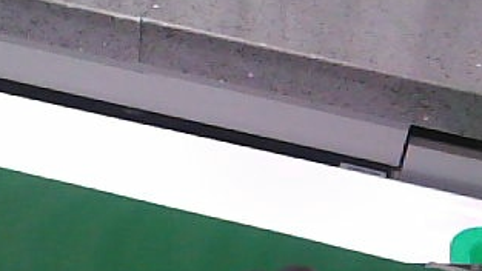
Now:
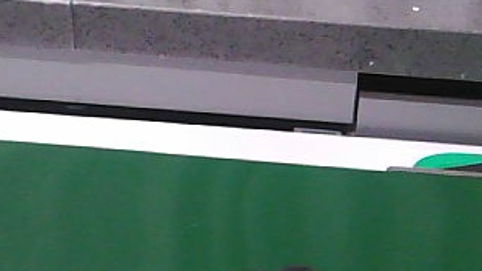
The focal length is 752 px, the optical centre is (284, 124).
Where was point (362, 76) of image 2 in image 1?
[415, 128]
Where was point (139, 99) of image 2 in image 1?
[194, 115]
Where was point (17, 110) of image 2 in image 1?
[77, 107]
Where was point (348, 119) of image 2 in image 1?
[395, 162]
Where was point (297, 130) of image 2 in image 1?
[344, 166]
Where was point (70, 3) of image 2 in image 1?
[139, 20]
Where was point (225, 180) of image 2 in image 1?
[272, 259]
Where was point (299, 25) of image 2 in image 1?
[360, 72]
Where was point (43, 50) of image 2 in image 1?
[109, 58]
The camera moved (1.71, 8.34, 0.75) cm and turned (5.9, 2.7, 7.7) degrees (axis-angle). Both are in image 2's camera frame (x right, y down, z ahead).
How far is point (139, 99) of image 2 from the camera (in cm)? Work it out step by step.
Match in image 1: (194, 115)
Lens distortion: small
Without the rotation = (194, 115) rotated by (-5.9, -2.7, -7.7) degrees = (162, 207)
Shift in y = 207 − 99 = 108 px
Pixels from centre = 207 − 124 = 83 px
Depth = (focal length × move down − pixels from centre × move ahead) / shift = (752 × 8.34 − 83 × 0.75) / 108 = (6271.68 − 62.25) / 108 = 6209.43 / 108 = 57.5 cm
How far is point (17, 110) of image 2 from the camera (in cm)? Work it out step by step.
Match in image 1: (77, 107)
Lens distortion: small
Without the rotation = (77, 107) rotated by (-5.9, -2.7, -7.7) degrees = (42, 216)
Shift in y = 216 − 110 = 106 px
Pixels from centre = 216 − 124 = 92 px
Depth = (focal length × move down − pixels from centre × move ahead) / shift = (752 × 8.34 − 92 × 0.75) / 106 = (6271.68 − 69) / 106 = 6202.68 / 106 = 58.5 cm
